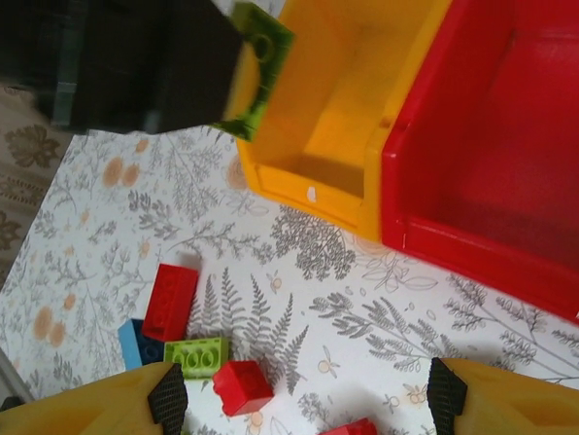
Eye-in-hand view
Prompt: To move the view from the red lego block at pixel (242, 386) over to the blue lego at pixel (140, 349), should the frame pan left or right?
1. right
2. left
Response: 2

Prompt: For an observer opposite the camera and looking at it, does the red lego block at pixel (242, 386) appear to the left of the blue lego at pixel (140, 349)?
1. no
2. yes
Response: 2

